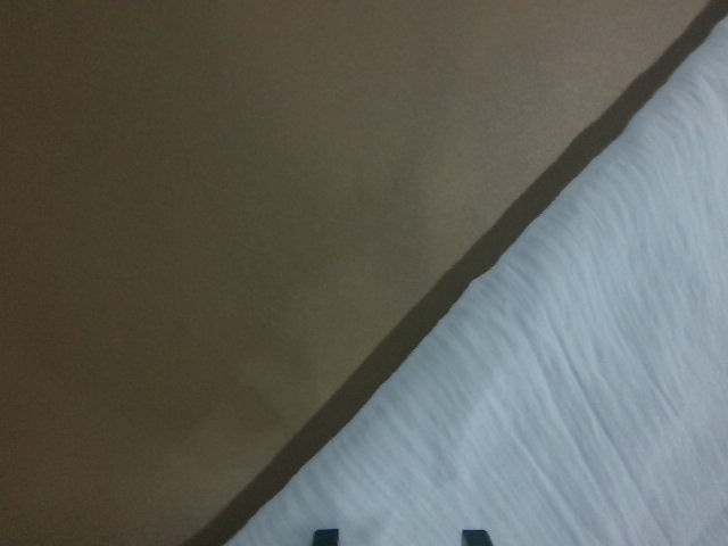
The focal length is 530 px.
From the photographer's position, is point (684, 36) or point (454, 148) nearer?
point (454, 148)

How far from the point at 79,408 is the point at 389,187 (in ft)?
0.36

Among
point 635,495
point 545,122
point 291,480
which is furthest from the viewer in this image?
point 635,495

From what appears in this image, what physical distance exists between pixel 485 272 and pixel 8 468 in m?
0.15

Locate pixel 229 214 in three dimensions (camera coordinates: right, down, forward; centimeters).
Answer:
(-3.9, -1.8, 15.1)

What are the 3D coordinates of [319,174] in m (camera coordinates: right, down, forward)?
(-0.014, -0.031, 0.159)

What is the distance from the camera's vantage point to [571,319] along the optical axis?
7.51 inches

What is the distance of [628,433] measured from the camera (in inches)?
8.37

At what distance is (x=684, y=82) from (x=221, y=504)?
22.9cm

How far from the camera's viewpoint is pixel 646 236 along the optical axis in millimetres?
199

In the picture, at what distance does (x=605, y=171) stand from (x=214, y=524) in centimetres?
17.8

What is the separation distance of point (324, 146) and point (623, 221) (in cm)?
11.4

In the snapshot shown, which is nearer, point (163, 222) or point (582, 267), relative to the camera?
point (163, 222)

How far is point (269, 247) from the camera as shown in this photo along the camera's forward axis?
156 mm

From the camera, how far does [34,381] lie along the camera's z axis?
13.8cm

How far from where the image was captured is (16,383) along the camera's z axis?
0.14 m

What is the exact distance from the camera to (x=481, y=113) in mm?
177

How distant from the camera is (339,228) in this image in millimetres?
163

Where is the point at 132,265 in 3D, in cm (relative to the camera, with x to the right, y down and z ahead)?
(-6.3, -0.3, 14.3)

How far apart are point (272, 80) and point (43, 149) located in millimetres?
62

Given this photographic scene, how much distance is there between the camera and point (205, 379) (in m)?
0.15

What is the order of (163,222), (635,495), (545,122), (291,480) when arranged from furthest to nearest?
(635,495) > (545,122) > (291,480) > (163,222)

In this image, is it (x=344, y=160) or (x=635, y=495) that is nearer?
(x=344, y=160)
